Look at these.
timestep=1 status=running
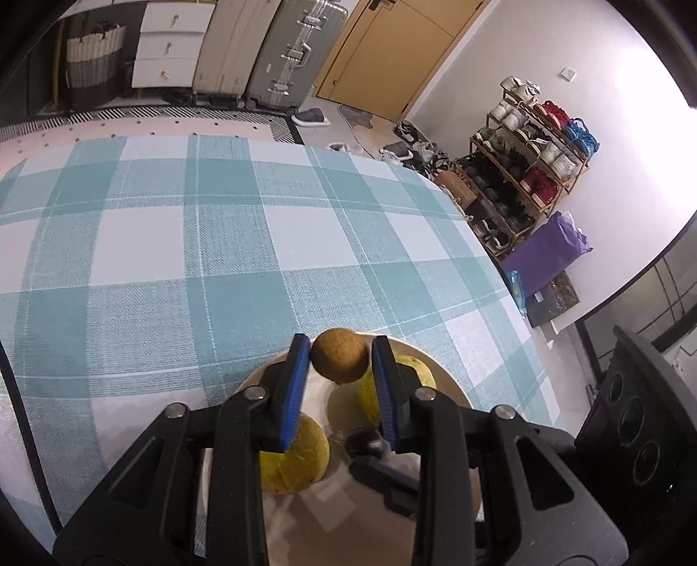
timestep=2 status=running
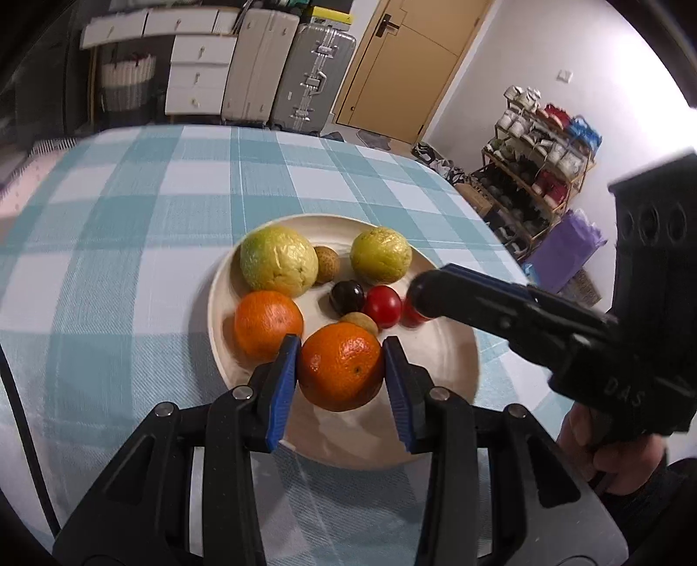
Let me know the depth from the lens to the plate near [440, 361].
about 21.6 cm
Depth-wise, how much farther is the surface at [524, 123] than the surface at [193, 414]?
about 125.4 cm
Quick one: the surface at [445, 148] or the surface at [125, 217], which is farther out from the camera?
the surface at [445, 148]
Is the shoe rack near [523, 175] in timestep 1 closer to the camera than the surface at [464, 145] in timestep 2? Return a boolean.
true
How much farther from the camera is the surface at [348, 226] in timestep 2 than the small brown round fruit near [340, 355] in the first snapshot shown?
16.3 cm
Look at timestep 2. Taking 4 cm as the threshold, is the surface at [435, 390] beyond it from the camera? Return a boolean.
true
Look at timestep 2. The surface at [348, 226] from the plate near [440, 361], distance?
about 15.9 cm
